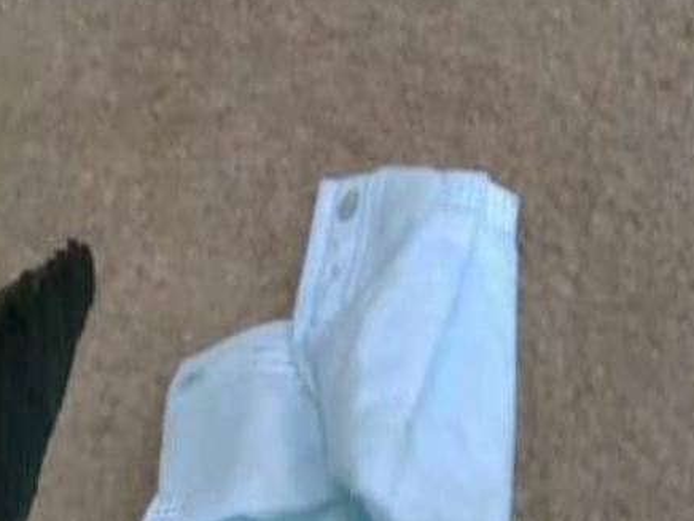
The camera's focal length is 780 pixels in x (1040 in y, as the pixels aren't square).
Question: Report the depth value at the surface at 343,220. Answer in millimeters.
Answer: approximately 195 mm

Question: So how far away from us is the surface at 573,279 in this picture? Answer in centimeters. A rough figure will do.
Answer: approximately 19 cm

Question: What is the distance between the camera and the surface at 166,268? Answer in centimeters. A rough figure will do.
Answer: approximately 20 cm

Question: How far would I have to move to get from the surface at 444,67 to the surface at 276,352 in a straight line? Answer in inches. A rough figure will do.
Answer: approximately 3 in

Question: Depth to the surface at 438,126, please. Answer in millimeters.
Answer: approximately 207 mm

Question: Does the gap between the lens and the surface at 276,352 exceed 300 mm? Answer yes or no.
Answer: no

